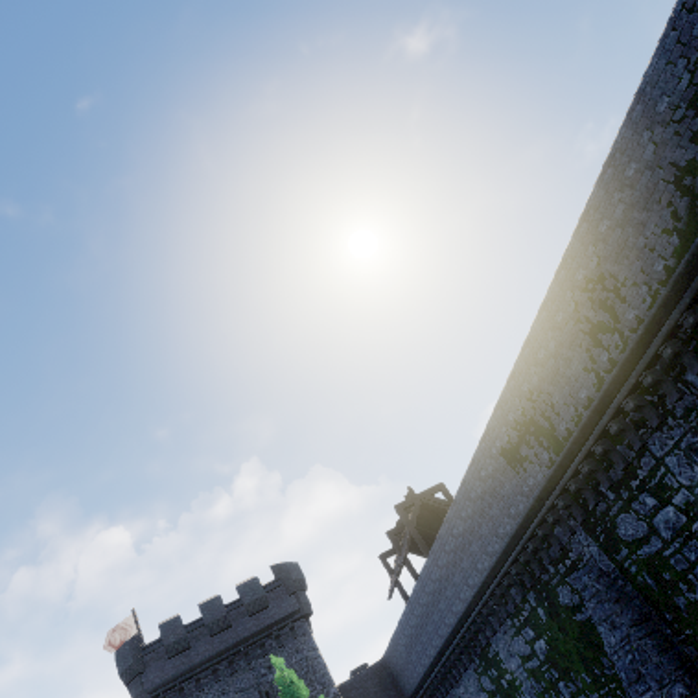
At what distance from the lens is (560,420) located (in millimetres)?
17821

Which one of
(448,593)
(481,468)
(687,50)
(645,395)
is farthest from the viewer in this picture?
(448,593)

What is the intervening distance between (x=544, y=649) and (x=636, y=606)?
21.2ft

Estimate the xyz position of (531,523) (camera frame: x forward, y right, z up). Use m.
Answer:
(21.15, 5.77, -5.47)

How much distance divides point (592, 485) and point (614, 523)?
43.4 inches

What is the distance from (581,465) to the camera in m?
18.0

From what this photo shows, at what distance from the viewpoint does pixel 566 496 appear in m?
19.5

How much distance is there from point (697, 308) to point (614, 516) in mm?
7191

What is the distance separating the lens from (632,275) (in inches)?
549

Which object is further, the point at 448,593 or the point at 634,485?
the point at 448,593

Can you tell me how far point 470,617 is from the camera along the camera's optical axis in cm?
2743

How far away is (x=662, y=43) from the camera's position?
11293 millimetres

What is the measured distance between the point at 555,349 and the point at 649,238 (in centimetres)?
443

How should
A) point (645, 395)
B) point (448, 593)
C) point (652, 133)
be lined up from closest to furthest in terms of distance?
1. point (652, 133)
2. point (645, 395)
3. point (448, 593)

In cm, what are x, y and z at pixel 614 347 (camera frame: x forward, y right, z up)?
(1519, 627, 21)

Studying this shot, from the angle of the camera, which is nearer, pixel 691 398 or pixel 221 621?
pixel 691 398

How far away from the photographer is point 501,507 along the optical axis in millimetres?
22064

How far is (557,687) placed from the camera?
953 inches

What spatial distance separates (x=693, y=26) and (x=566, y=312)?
718 cm

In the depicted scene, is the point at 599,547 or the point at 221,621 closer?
the point at 599,547

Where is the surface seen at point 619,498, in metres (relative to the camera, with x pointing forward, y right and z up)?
(17.76, 7.19, -3.83)

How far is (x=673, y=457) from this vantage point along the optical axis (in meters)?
15.7

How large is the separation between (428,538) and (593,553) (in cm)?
1709
